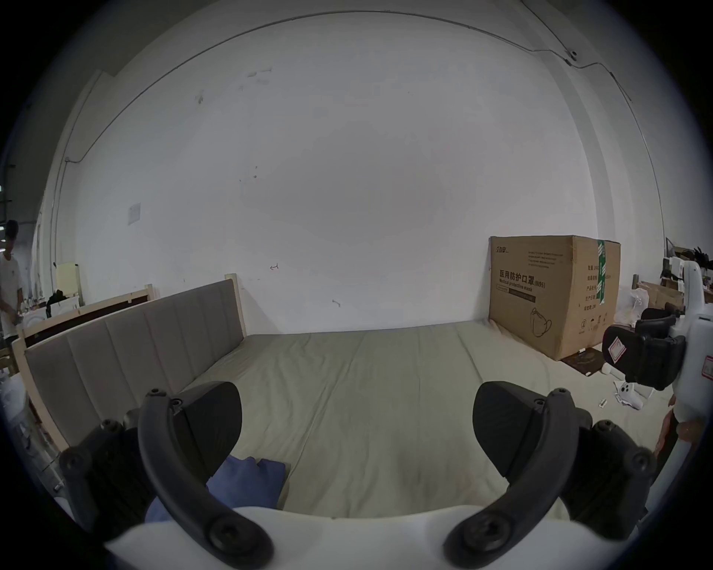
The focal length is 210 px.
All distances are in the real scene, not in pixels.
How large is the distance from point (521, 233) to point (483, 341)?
787 millimetres

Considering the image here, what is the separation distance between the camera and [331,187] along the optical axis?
1044mm

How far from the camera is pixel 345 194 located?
1050 mm

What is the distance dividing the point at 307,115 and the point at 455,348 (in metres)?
1.48

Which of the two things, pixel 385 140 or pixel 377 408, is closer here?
pixel 377 408

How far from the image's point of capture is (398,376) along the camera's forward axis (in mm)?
688

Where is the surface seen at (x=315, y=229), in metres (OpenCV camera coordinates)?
(-0.222, -0.301, 1.083)

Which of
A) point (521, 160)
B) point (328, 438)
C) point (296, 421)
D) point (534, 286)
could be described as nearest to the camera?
point (328, 438)

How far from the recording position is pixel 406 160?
3.315 feet

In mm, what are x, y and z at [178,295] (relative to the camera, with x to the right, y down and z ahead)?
(-722, 37, 656)

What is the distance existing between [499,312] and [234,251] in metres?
1.58

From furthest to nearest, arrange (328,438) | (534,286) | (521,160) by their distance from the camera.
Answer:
(521,160), (534,286), (328,438)

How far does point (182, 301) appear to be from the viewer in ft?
2.17

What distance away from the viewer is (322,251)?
1.10 metres

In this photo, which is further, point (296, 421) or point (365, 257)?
point (365, 257)

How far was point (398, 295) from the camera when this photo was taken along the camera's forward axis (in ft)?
3.74

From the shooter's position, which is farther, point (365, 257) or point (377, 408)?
point (365, 257)

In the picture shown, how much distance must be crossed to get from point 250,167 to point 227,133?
0.37 m

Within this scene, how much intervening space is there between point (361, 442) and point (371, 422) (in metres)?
0.08

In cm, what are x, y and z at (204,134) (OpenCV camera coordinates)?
(-106.1, -105.3, 95.8)

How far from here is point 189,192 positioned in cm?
103.2

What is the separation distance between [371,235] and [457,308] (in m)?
0.65

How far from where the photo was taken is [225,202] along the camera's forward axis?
105.2cm
